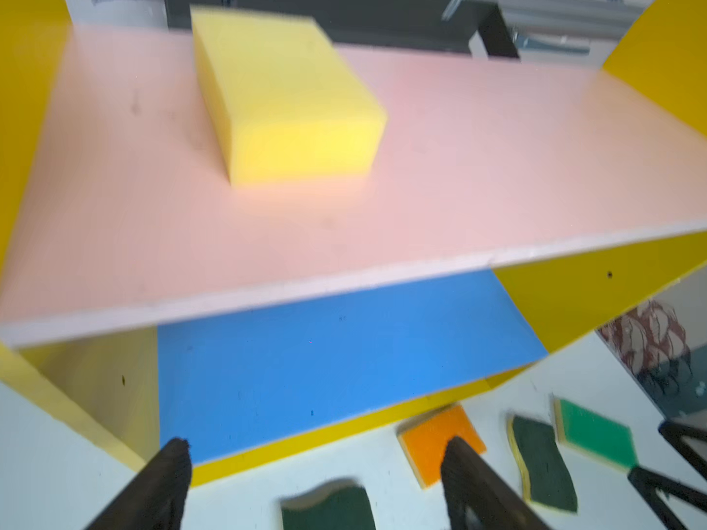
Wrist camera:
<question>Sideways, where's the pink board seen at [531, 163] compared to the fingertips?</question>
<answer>13.7 cm to the right.</answer>
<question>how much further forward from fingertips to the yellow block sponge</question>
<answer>8.1 cm.</answer>
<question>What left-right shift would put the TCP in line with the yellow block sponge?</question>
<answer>0.6 cm to the left.</answer>
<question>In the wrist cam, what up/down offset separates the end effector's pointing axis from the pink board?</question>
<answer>4.8 cm up.</answer>
